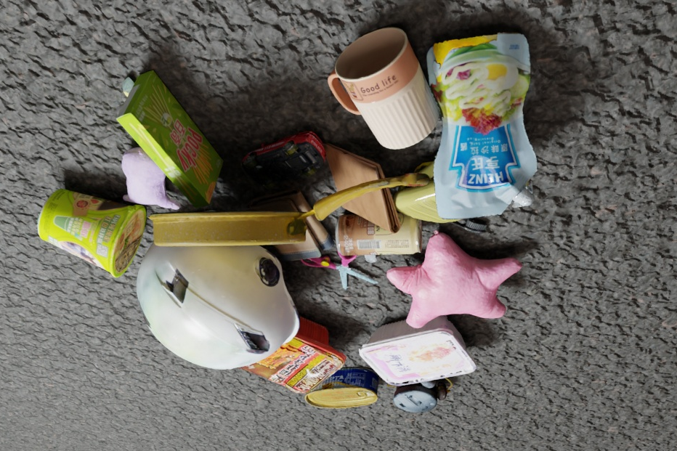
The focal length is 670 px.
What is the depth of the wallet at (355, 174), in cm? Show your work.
Edges: (325, 143), (396, 231)
Real size ≈ 14.6 cm
Apparent size = √((396 - 325)² + (231 - 143)²) = 113 px
Distance = focal length × real size / apparent size = 670 × 14.6 / 113 = 86.6 cm
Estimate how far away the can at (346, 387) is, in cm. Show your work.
Edges: (304, 397), (377, 397)
Real size ≈ 14.3 cm
Apparent size = 377 - 304 = 73 px
Distance = focal length × real size / apparent size = 670 × 14.3 / 73 = 131.2 cm
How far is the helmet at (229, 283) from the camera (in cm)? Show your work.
Edges: (136, 295), (290, 295)
Real size ≈ 23.0 cm
Apparent size = 290 - 136 = 154 px
Distance = focal length × real size / apparent size = 670 × 23.0 / 154 = 100.1 cm
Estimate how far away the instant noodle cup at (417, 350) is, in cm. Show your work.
Edges: (363, 359), (464, 342)
Real size ≈ 17.7 cm
Apparent size = √((464 - 363)² + (359 - 342)²) = 102 px
Distance = focal length × real size / apparent size = 670 × 17.7 / 102 = 116.3 cm
